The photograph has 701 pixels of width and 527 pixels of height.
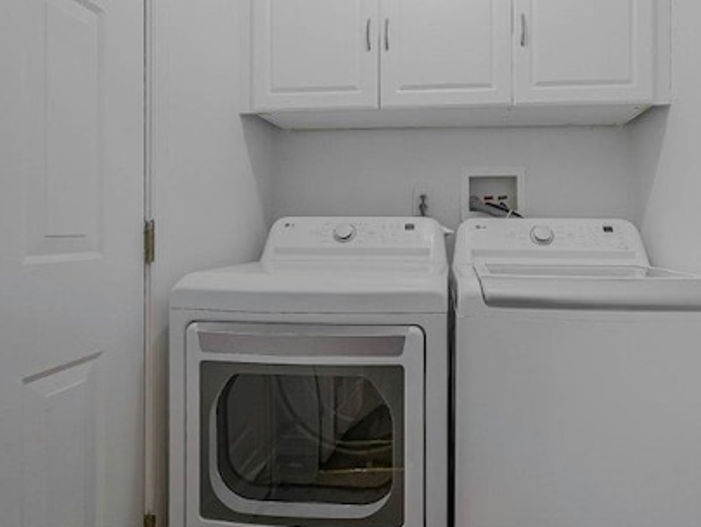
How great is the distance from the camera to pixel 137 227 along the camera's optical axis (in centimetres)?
136

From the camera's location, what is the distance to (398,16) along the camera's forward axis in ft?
5.84

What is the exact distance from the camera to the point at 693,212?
1.40 metres

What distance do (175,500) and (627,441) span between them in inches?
45.0

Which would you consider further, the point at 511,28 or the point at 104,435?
the point at 511,28

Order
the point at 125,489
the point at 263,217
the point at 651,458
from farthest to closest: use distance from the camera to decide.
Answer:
1. the point at 263,217
2. the point at 125,489
3. the point at 651,458

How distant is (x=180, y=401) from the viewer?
4.57ft

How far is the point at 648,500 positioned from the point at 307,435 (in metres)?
0.85

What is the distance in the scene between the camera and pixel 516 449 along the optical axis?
3.84ft

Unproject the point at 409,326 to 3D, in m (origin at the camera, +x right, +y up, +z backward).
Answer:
(0.15, -0.16, -1.27)

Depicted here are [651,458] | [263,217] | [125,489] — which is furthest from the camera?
[263,217]

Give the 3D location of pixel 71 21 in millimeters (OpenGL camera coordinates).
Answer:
(-565, 500, -1135)

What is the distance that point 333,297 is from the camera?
1.30 m

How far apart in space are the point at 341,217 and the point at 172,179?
0.68 m

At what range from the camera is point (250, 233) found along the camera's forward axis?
2.04 m

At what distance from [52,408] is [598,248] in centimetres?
163

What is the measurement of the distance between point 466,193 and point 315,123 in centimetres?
68

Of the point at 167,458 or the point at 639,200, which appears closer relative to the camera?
the point at 167,458

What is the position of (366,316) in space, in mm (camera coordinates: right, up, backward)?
(46, -131, -1284)

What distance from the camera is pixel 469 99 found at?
1.74 meters

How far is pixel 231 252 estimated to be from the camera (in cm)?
188

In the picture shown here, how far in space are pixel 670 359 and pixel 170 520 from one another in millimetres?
1317

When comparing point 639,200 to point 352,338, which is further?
point 639,200
